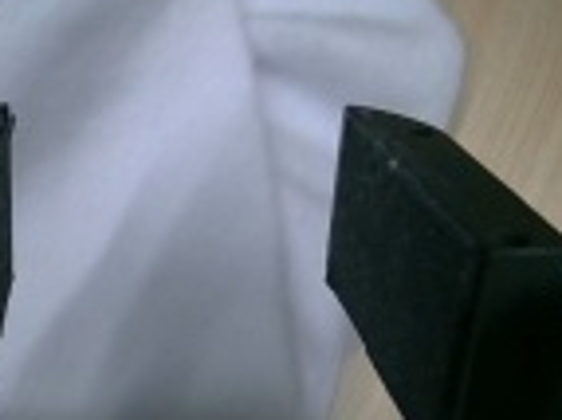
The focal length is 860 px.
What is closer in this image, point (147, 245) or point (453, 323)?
point (453, 323)

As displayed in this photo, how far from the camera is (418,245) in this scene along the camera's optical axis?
0.09 m

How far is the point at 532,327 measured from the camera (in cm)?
8.0

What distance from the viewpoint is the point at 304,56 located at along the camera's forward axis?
0.16 meters

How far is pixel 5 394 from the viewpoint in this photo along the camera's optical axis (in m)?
0.13

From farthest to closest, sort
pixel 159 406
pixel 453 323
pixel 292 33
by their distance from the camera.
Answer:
pixel 292 33 → pixel 159 406 → pixel 453 323

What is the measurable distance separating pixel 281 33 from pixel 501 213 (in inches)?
3.36

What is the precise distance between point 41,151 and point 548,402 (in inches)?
3.47

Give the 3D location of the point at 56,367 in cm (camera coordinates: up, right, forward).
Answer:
(-2.5, -3.6, 13.5)

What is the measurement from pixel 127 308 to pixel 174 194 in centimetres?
2.1

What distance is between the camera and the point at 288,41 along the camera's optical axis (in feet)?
0.53

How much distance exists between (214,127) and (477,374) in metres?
0.08

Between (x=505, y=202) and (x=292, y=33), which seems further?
(x=292, y=33)

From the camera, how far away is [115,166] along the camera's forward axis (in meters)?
0.14

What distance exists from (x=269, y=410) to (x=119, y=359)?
26 millimetres

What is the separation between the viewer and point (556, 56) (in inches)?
7.07

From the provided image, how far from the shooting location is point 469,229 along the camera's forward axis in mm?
81

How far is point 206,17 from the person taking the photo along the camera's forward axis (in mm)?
155

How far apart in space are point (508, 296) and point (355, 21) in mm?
96

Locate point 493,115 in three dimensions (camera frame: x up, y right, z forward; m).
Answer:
(0.018, 0.039, 0.172)

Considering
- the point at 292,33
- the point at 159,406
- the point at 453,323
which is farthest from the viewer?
the point at 292,33

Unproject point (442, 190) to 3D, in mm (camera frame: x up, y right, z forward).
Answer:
(2, 15, 88)
